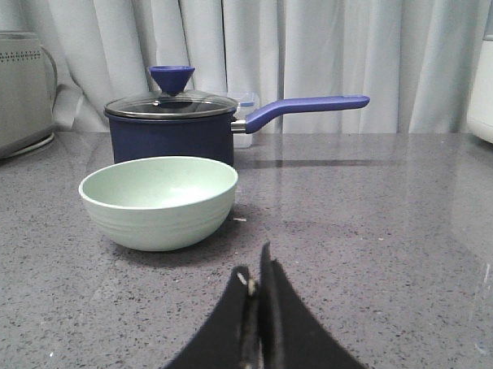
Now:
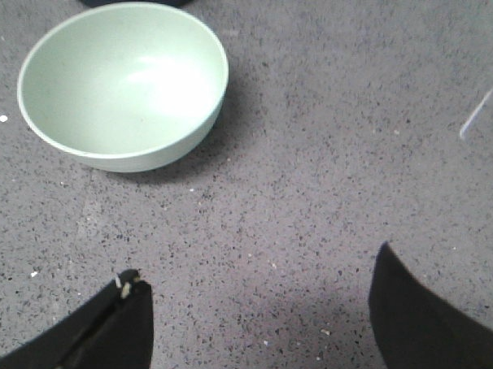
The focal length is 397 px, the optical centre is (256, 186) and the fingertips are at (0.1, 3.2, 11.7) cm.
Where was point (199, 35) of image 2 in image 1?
[219, 172]
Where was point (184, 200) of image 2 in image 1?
[194, 276]
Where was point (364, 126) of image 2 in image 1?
[352, 236]
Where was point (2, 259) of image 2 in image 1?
[16, 313]
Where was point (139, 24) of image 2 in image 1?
[173, 172]
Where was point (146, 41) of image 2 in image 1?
[179, 185]
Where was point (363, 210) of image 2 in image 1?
[360, 282]
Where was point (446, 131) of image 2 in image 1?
[423, 239]
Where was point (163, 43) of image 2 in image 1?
[191, 186]
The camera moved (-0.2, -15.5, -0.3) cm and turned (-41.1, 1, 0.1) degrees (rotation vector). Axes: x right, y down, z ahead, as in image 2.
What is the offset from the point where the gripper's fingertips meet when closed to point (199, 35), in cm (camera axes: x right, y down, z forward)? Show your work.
Match in image 1: (219, 172)
Lens distortion: small
With the camera's turn undone = (219, 172) rotated by (41.1, -1, -0.1) degrees = (196, -186)
Shift in y = -186 - 35 = -221 px
Pixels from centre = -186 - 186 = -372 px
Depth = (focal length * move down - pixels from centre * move ahead) / shift = (397 * (-15.5) - (-372) * (-0.3)) / (-221) = (-6153.5 - 111.6) / (-221) = -6265.1 / (-221) = 28.3 cm
Right of the camera = (x - centre x) * depth / focal length = (199 - 256) * 28.3 / 397 = -4.1 cm
Down from the camera = (y - centre y) * depth / focal length = (35 - 186) * 28.3 / 397 = -10.8 cm
From the fingertips = (right, down, depth) - fingertips = (-4.1, -10.8, 28.3) - (0.1, 3.2, 11.7) = (-4.2, -14.0, 16.6) cm
Between the fingers? no
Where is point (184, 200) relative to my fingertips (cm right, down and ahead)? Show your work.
Match in image 1: (194, 276)
Lens distortion: small
With the camera's turn undone = (194, 276) rotated by (41.1, -1, -0.1) degrees = (179, -28)
Shift in y = -28 - 200 = -228 px
Pixels from centre = -28 - 186 = -214 px
Depth = (focal length * move down - pixels from centre * move ahead) / shift = (397 * (-15.5) - (-214) * (-0.3)) / (-228) = (-6153.5 - 64.2) / (-228) = -6217.7 / (-228) = 27.3 cm
Right of the camera = (x - centre x) * depth / focal length = (184 - 256) * 27.3 / 397 = -5.0 cm
Down from the camera = (y - centre y) * depth / focal length = (200 - 186) * 27.3 / 397 = 1.0 cm
From the fingertips = (right, down, depth) - fingertips = (-5.0, 1.0, 27.3) - (0.1, 3.2, 11.7) = (-5.1, -2.2, 15.6) cm
Between the fingers? no
